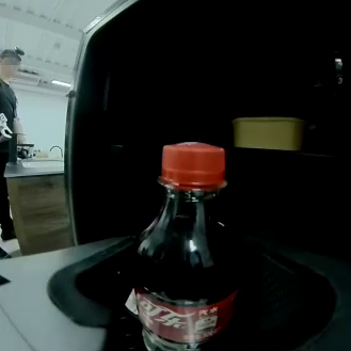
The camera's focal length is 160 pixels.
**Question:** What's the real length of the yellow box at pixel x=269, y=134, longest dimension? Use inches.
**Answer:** I'd put the yellow box at pixel x=269, y=134 at 4 inches.

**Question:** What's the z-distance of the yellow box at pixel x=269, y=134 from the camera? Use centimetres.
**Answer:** The yellow box at pixel x=269, y=134 sits about 20 centimetres away.

